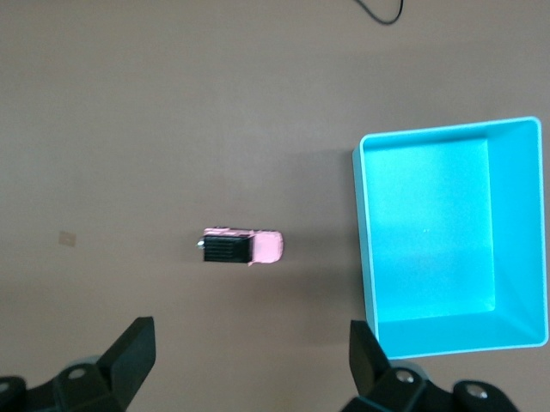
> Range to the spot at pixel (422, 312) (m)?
Close to 0.56 m.
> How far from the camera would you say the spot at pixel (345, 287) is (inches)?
Its depth is about 22 in.
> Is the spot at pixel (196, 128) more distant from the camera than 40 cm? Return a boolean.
True
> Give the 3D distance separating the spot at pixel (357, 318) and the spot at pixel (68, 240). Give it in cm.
Approximately 52 cm.
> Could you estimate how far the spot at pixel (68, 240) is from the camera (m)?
The depth is 0.57 m.
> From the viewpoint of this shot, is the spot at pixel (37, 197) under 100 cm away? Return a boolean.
True
